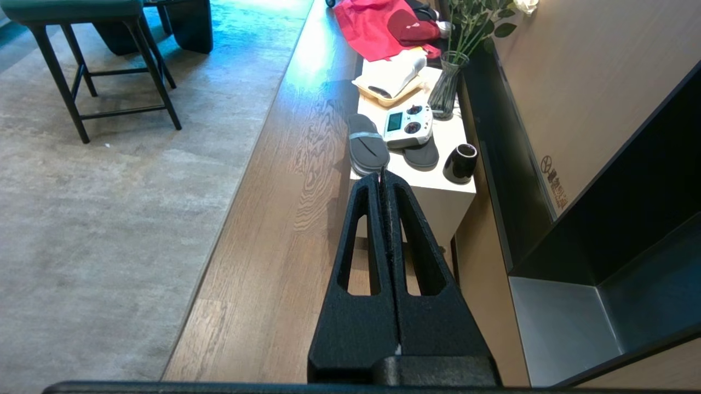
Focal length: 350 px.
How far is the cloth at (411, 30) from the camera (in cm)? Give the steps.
Physical size ≈ 22.6 cm
Edge pixels: (389, 21), (433, 39)
Size in pixels = √((433 − 389)² + (39 − 21)²) = 48 px
Distance from the camera = focal length × physical size / size in pixels = 350 × 22.6 / 48 = 164.8 cm
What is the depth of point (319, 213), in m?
1.448
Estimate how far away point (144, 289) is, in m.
1.172
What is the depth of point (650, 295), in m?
0.823
